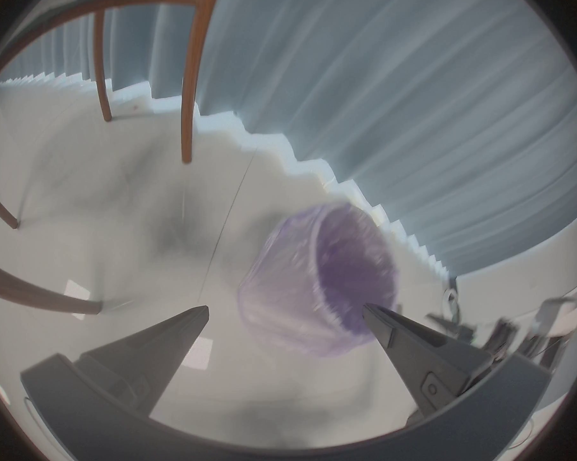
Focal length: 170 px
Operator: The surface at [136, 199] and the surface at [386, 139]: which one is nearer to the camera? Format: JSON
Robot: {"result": "surface at [136, 199]"}
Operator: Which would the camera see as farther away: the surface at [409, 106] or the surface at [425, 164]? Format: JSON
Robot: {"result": "surface at [425, 164]"}
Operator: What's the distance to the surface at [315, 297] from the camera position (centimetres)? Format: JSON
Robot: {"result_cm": 19.4}
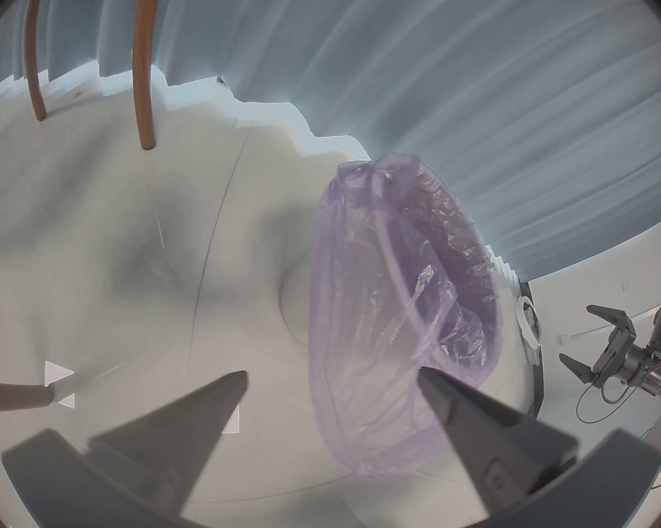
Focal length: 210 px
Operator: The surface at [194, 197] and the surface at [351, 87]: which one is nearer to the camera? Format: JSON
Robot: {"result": "surface at [194, 197]"}
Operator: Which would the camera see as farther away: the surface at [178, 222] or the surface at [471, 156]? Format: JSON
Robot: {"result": "surface at [471, 156]"}
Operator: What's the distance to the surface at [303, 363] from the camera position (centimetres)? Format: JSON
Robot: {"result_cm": 30.5}
